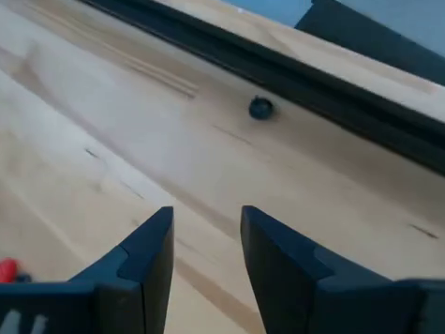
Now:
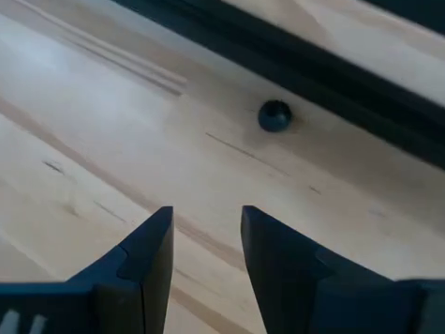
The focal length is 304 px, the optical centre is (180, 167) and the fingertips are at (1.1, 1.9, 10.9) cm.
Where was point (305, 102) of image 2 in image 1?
[283, 99]
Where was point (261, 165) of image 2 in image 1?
[251, 148]
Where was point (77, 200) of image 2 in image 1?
[105, 180]
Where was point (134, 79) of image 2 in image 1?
[162, 87]
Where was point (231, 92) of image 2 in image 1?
[232, 95]
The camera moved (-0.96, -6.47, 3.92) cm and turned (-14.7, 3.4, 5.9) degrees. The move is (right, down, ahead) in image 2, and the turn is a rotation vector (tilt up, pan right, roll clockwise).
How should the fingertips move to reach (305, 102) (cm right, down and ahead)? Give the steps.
Same point in image 1: (283, 99)
Lens distortion: small
Without the rotation = (283, 99) rotated by (14.7, -3.4, -5.9) degrees = (260, 2)
Parallax in y = 2 − 102 = -100 px
Pixels from centre = 2 − 167 = -165 px
Depth = (focal length × move down − pixels from centre × move ahead) ÷ parallax = (304 × (-6.47) − (-165) × 3.92) ÷ (-100) = (-1966.88 − (-646.8)) ÷ (-100) = -1320.08 ÷ (-100) = 13.2 cm
Right of the camera = (x − centre x) × depth ÷ focal length = (305 − 180) × 13.2 ÷ 304 = 5.4 cm
Down from the camera = (y − centre y) × depth ÷ focal length = (102 − 167) × 13.2 ÷ 304 = -2.8 cm
Offset = (right, down, depth) − fingertips = (5.4, -2.8, 13.2) − (1.1, 1.9, 10.9) = (4.3, -4.7, 2.3) cm
If I closed now, would that point be between the fingertips? no
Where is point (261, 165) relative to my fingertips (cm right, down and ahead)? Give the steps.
Same point in image 1: (251, 148)
Lens distortion: small
Without the rotation = (251, 148) rotated by (14.7, -3.4, -5.9) degrees = (229, 61)
Parallax in y = 61 − 165 = -104 px
Pixels from centre = 61 − 167 = -106 px
Depth = (focal length × move down − pixels from centre × move ahead) ÷ parallax = (304 × (-6.47) − (-106) × 3.92) ÷ (-104) = (-1966.88 − (-415.52)) ÷ (-104) = -1551.36 ÷ (-104) = 14.9 cm
Right of the camera = (x − centre x) × depth ÷ focal length = (261 − 180) × 14.9 ÷ 304 = 4.0 cm
Down from the camera = (y − centre y) × depth ÷ focal length = (165 − 167) × 14.9 ÷ 304 = -0.1 cm
Offset = (right, down, depth) − fingertips = (4.0, -0.1, 14.9) − (1.1, 1.9, 10.9) = (2.9, -2.0, 4.0) cm
If I closed now, would that point be between the fingertips? no
